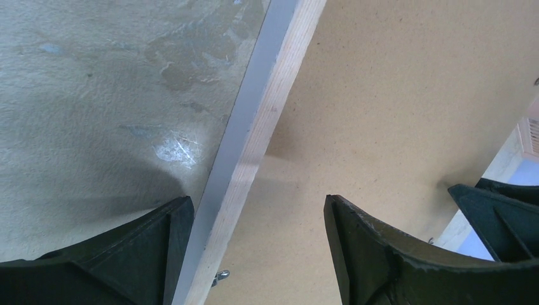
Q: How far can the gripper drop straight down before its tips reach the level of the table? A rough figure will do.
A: 18 mm.
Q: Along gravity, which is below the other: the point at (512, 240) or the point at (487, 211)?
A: The point at (487, 211).
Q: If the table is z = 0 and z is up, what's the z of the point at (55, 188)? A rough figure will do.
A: 0 mm.
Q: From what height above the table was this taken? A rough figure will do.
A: 123 mm.
